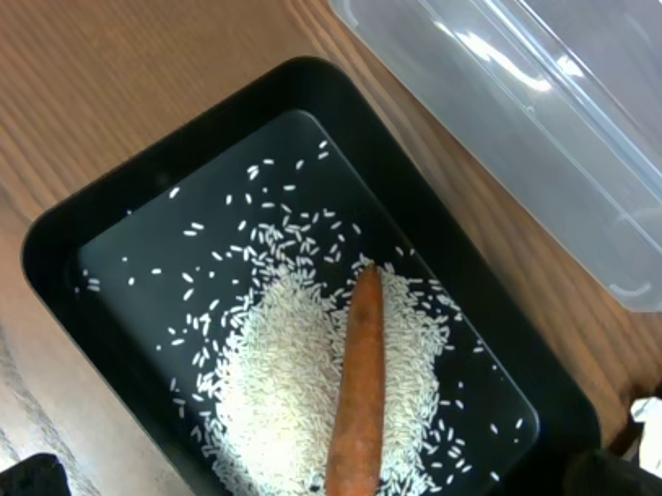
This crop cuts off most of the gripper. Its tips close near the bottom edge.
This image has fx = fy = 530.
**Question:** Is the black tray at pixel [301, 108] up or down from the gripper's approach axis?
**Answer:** Up.

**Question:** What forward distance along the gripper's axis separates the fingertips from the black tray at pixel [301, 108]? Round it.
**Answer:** Roughly 25cm.

